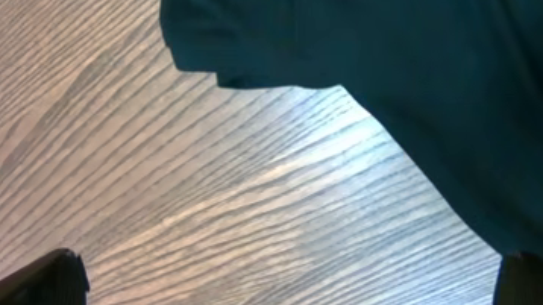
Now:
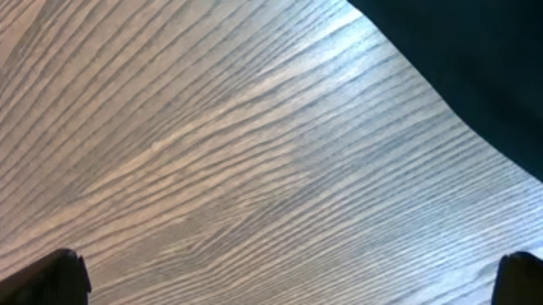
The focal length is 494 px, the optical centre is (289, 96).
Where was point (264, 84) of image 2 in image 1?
[275, 171]
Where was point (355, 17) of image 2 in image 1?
[364, 116]
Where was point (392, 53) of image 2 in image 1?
[397, 152]
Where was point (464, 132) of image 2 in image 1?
[464, 231]
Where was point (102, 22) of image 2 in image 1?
[127, 101]
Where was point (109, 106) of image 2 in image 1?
[126, 180]
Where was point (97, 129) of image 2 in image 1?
[112, 201]
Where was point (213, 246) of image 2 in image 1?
out of view
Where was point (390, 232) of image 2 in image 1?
out of view
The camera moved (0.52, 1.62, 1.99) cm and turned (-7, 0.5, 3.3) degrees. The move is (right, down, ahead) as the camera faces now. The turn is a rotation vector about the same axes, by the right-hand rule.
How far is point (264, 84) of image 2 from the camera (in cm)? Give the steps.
In image 1: (275, 171)
Lens distortion: small
With the camera's turn undone = (275, 171) rotated by (7, -0.5, -3.3) degrees = (273, 111)
Shift in y = 111 - 84 = 27 px
Pixels from centre = 111 - 96 = 15 px
Depth = (focal length × move down - pixels from centre × move ahead) / shift = (494 × 1.62 - 15 × 1.99) / 27 = (800.28 - 29.85) / 27 = 770.43 / 27 = 28.5 cm
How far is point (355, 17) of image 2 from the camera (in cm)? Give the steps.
In image 1: (364, 116)
Lens distortion: small
With the camera's turn undone = (364, 116) rotated by (7, -0.5, -3.3) degrees = (359, 51)
Shift in y = 51 - 17 = 34 px
Pixels from centre = 51 - 96 = -45 px
Depth = (focal length × move down - pixels from centre × move ahead) / shift = (494 × 1.62 - (-45) × 1.99) / 34 = (800.28 - (-89.55)) / 34 = 889.83 / 34 = 26.2 cm
